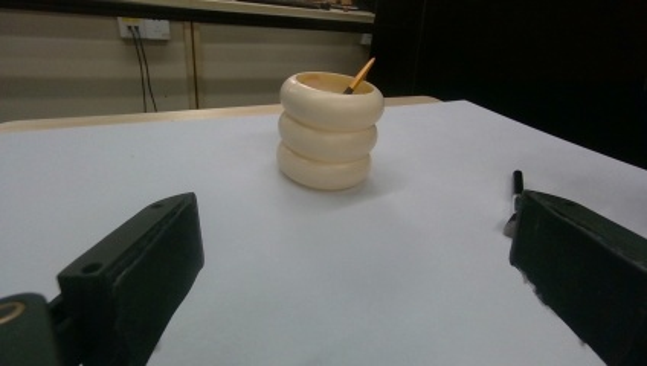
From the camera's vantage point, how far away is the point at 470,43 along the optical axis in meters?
1.276

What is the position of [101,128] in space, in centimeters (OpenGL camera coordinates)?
(-26.4, 6.5, -39.0)

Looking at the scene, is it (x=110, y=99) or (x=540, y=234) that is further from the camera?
(x=110, y=99)

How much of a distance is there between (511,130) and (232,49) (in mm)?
1280

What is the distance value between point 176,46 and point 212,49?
0.155 meters

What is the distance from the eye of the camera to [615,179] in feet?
1.491

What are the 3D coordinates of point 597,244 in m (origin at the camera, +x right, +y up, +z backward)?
(0.052, -0.012, -0.062)

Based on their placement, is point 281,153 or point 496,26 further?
point 496,26

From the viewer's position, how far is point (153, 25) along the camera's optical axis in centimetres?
124.1

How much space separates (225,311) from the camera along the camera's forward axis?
0.201 metres

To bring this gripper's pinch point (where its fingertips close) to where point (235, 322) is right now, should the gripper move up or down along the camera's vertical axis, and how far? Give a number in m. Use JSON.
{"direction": "down", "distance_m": 0.075}

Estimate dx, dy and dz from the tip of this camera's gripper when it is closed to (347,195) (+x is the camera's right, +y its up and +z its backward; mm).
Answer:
(14, -5, -220)

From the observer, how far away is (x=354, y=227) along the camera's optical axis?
0.289 meters

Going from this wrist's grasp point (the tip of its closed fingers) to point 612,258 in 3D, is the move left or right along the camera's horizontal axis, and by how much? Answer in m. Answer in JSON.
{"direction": "right", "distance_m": 0.043}

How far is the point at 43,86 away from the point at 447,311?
1461mm

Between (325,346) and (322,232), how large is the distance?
0.103 meters

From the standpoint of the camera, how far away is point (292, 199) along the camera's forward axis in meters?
0.315

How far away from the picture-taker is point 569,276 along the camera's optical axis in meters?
0.069

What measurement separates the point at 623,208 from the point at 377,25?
1.233 meters

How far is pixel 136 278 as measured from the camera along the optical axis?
0.197ft

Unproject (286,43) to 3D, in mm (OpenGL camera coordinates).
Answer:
(-185, 686, -1619)

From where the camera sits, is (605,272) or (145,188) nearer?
(605,272)

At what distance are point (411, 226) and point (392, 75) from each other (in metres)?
1.374

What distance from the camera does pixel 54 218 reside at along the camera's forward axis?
0.825 ft

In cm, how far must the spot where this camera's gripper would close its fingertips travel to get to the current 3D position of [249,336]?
12.3

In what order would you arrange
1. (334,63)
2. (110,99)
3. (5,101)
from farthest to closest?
(334,63) > (110,99) > (5,101)

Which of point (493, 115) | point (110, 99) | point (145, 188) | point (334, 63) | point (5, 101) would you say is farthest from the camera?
point (334, 63)
